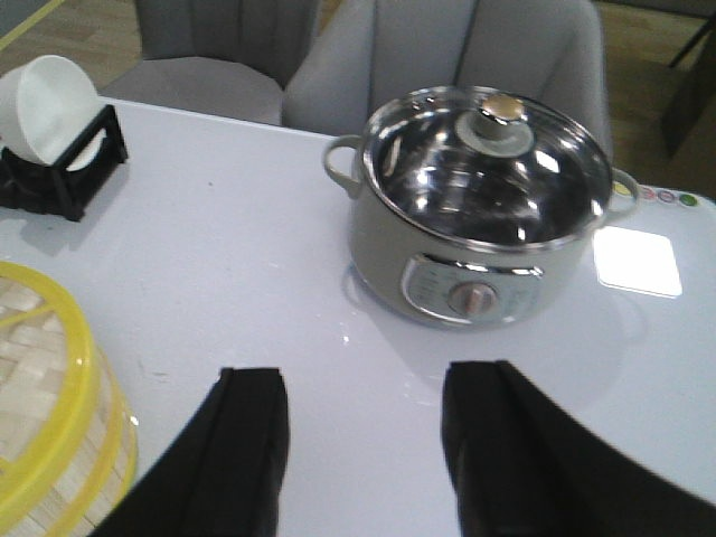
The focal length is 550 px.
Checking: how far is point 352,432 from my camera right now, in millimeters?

485 mm

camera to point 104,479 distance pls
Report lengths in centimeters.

38.7 cm

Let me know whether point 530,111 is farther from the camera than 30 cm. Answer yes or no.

Yes

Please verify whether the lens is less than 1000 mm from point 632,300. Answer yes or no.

Yes

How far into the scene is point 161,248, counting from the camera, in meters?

0.605 m

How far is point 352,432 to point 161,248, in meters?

0.291 m

